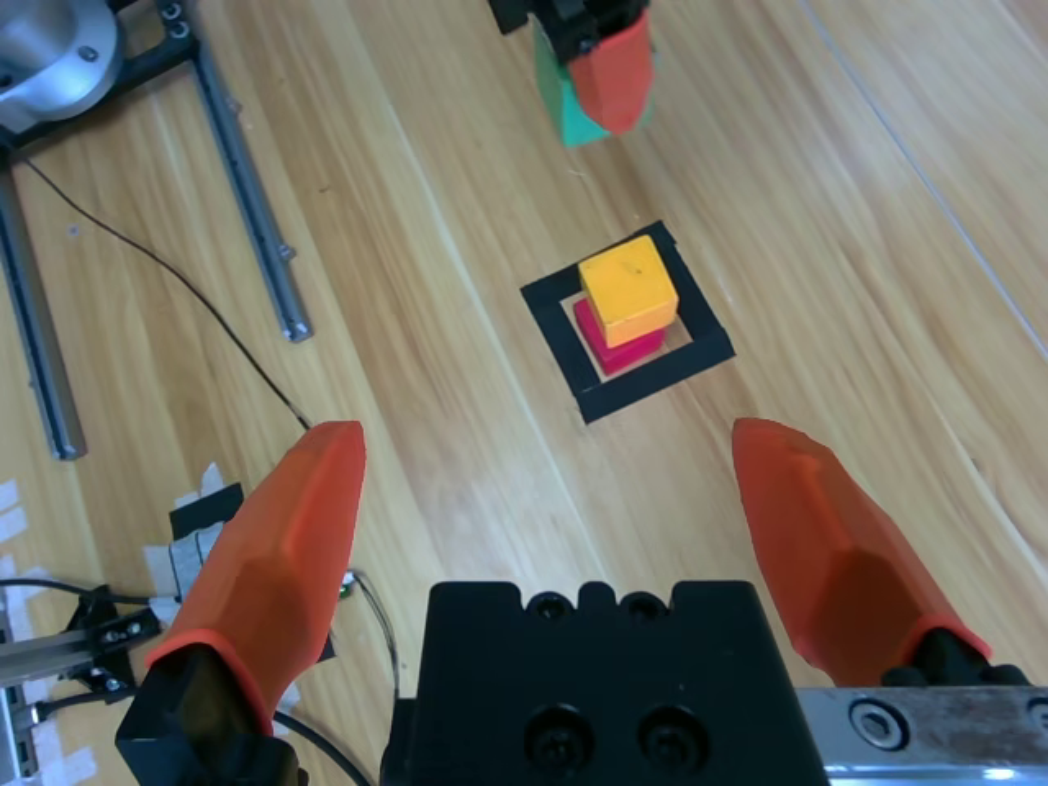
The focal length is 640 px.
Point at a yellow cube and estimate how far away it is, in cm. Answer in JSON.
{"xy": [631, 293], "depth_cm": 33.2}
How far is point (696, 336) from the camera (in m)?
0.402
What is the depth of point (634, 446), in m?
0.396
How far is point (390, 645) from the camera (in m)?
0.396
